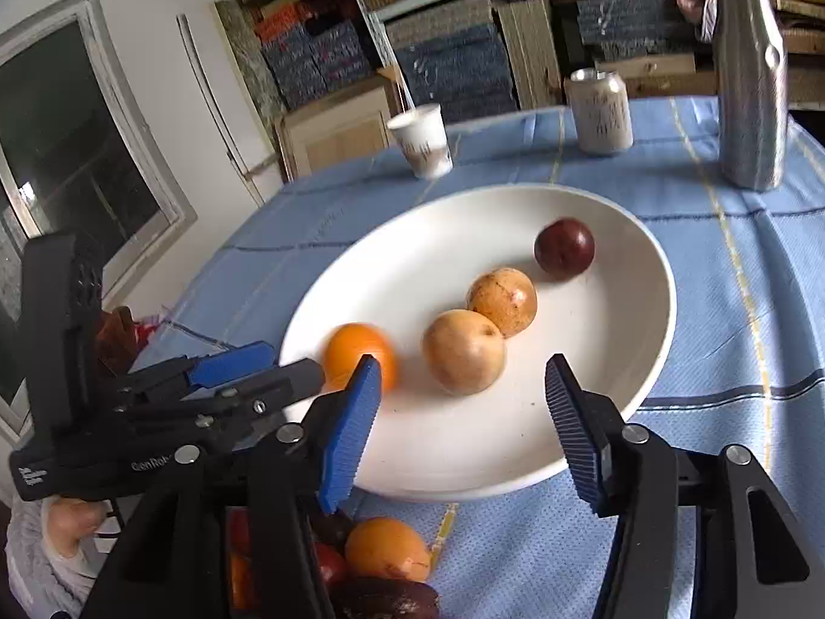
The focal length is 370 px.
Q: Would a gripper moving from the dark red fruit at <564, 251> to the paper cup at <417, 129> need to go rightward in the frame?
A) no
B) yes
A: A
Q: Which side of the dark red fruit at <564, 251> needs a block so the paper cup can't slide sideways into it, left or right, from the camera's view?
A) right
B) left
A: B
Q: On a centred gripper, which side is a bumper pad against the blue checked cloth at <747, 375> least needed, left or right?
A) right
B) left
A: B
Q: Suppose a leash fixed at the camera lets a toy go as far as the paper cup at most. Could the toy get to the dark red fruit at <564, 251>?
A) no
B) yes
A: B
